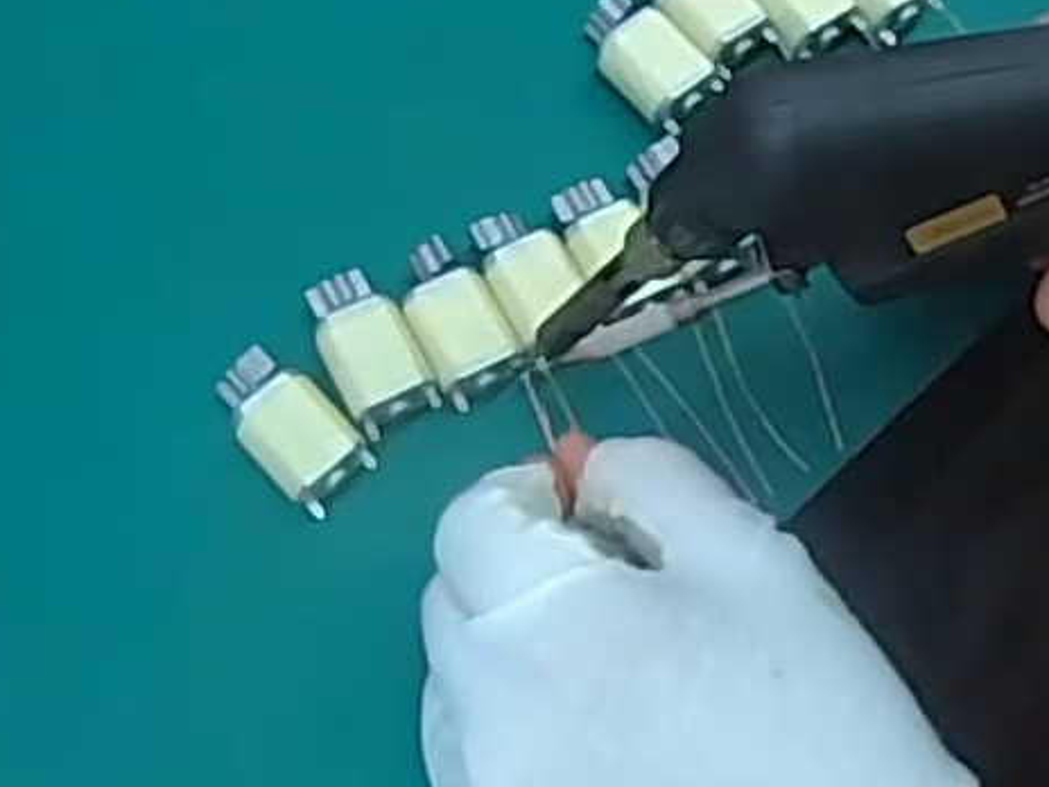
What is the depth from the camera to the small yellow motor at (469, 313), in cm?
32.8
